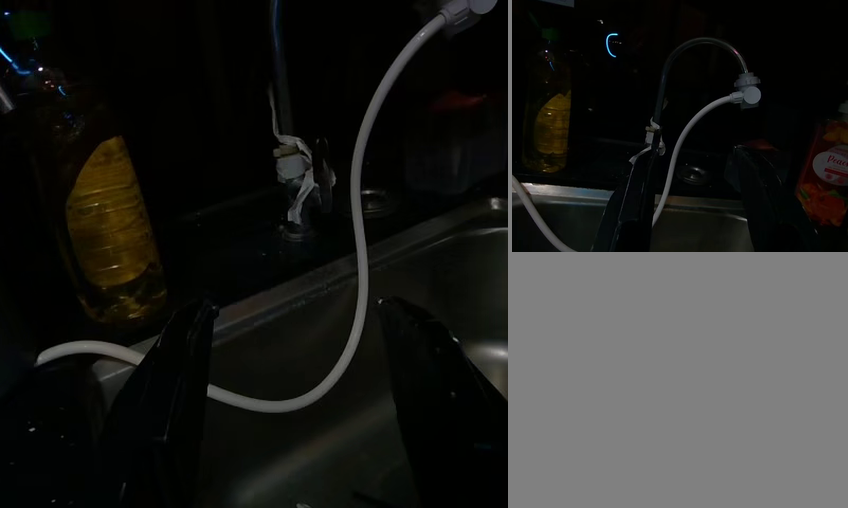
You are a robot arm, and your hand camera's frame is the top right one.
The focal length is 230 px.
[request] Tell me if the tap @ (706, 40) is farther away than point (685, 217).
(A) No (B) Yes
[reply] (A)
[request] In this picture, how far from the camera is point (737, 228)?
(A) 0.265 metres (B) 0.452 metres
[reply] (B)
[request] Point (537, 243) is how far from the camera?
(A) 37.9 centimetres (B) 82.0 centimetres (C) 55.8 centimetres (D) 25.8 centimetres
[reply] (A)
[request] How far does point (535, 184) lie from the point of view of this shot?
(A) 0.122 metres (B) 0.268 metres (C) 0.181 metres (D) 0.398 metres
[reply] (D)
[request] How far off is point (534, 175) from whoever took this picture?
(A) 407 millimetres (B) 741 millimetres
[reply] (A)
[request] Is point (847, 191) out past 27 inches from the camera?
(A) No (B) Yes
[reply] (A)
